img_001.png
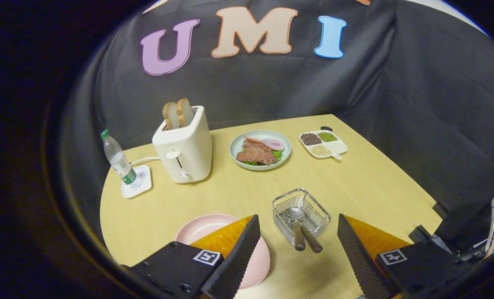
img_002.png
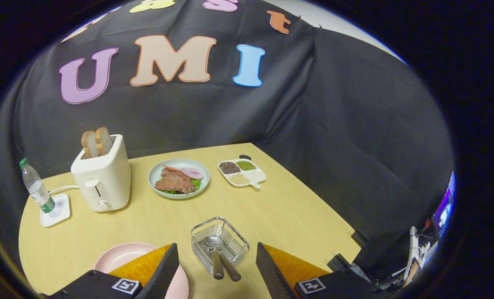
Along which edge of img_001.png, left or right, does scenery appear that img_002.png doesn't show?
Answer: Left.
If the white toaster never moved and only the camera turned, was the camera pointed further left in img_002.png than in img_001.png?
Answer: No.
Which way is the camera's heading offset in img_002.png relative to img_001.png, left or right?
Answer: Right.
